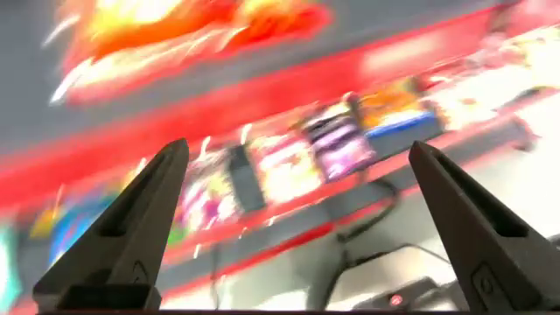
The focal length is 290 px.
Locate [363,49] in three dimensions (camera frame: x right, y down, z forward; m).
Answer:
(0.064, -0.086, 0.216)

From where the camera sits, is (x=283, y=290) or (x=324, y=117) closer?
(x=324, y=117)

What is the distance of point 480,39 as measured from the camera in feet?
0.824

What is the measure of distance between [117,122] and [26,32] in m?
0.112

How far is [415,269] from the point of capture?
88.2 cm

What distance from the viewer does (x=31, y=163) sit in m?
0.190

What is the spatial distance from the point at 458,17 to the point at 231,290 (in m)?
0.942

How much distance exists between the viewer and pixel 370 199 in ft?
3.291

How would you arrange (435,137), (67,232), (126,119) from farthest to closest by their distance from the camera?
(435,137), (67,232), (126,119)

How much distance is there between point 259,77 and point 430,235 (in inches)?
42.81

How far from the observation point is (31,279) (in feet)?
1.764

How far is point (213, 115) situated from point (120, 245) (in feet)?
0.473

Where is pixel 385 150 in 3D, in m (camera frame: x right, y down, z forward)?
(0.236, -0.029, 0.633)

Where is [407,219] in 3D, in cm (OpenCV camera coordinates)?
(48.2, 20.4, 107.6)

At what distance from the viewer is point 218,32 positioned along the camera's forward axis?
20.3 cm

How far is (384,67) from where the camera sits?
0.231 m

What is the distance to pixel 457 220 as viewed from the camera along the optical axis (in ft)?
0.317

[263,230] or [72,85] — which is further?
[263,230]

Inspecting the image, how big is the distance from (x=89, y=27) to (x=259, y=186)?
17.36 inches

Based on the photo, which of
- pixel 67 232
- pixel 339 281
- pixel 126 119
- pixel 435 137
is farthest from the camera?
pixel 339 281

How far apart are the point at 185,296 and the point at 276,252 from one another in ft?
1.026

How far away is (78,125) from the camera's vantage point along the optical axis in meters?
0.188
